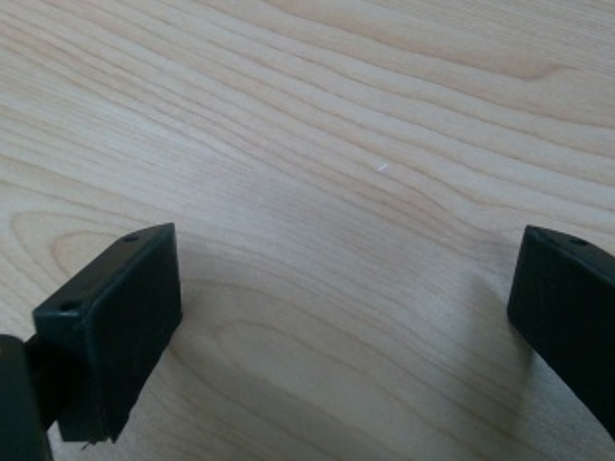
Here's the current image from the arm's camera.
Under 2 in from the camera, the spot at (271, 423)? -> No
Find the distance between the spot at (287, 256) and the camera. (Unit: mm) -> 109 mm
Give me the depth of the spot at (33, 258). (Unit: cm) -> 10.8 cm
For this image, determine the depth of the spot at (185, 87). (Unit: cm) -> 13.6 cm
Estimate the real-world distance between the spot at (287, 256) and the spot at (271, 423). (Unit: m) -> 0.040 m
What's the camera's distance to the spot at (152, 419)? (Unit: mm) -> 91 mm
